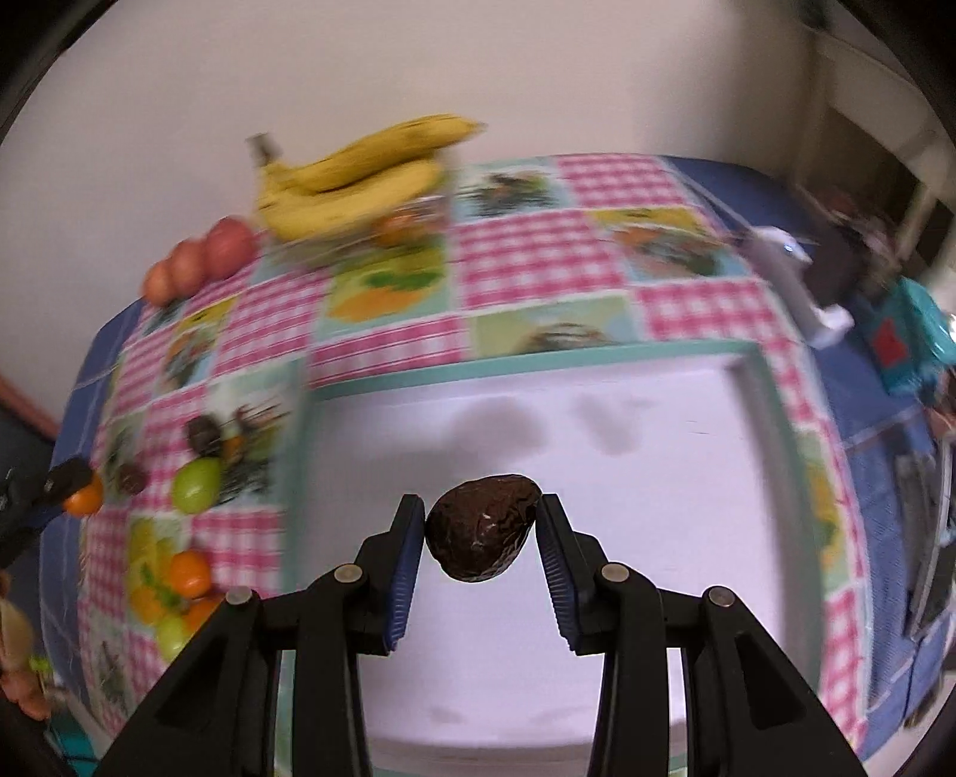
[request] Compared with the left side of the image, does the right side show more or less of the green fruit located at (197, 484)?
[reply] less
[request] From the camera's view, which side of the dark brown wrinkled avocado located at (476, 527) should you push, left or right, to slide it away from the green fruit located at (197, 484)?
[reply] left
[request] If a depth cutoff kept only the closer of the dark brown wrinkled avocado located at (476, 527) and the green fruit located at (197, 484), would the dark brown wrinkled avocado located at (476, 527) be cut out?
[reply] no
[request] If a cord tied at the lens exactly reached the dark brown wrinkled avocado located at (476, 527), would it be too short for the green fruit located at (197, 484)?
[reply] yes
